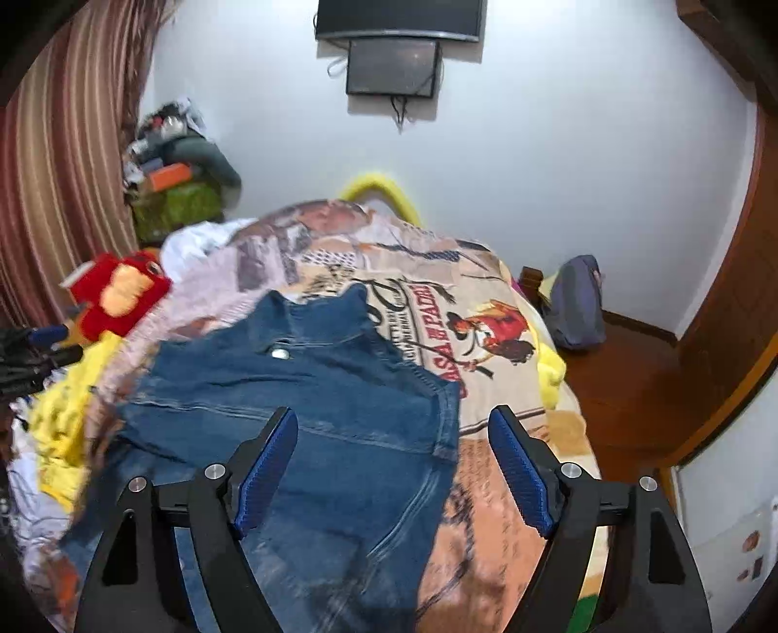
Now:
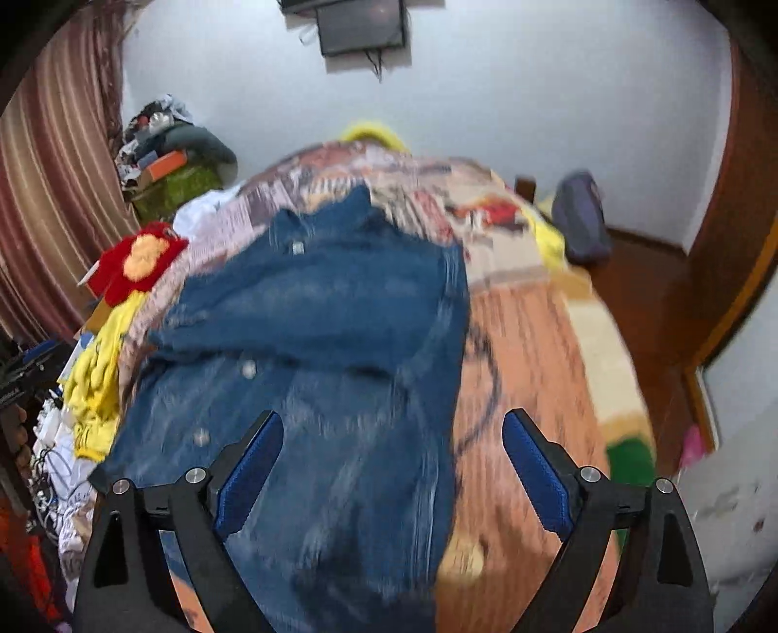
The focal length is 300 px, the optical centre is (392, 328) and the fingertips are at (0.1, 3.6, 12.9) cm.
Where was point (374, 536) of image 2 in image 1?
out of view
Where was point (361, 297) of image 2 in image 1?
[342, 439]
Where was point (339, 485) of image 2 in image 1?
out of view
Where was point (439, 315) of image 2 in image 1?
[423, 481]
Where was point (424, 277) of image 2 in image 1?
[414, 427]
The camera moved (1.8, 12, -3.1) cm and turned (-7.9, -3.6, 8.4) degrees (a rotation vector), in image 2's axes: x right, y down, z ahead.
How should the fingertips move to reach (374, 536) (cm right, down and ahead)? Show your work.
Same point in image 1: out of view, so can't triangulate
Depth by eye ≈ 16.6 cm
Right of the camera ≈ -1.2 cm
Down from the camera ≈ 13.9 cm
From the fingertips = (right, down, depth) - fingertips = (-1.2, 13.9, 16.6) - (0.1, 3.6, 12.9) = (-1.3, 10.3, 3.7) cm
If I closed now, would that point be between the fingertips? no
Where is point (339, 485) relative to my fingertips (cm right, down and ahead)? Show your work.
Same point in image 1: out of view, so can't triangulate
Depth by eye ≈ 20.1 cm
Right of the camera ≈ -4.0 cm
Down from the camera ≈ 11.7 cm
From the fingertips = (right, down, depth) - fingertips = (-4.0, 11.7, 20.1) - (0.1, 3.6, 12.9) = (-4.1, 8.1, 7.2) cm
If I closed now, would that point be between the fingertips? no
